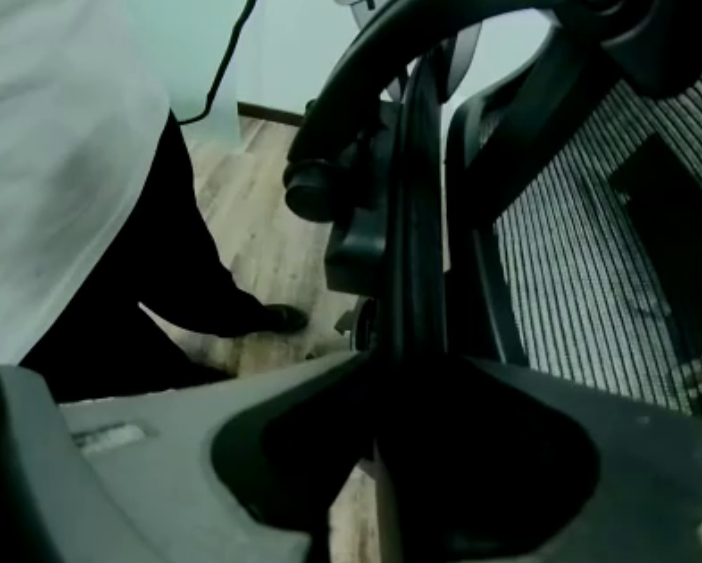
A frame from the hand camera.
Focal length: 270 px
1. Find the depth of the spot at pixel (231, 249).
4.3 ft
2. Work out how far the spot at pixel (338, 9) is from the camera's viewpoint.
3.1 ft
3. I need to know if the spot at pixel (283, 274) is closer than 6 ft to the camera. Reply YES or NO.
YES
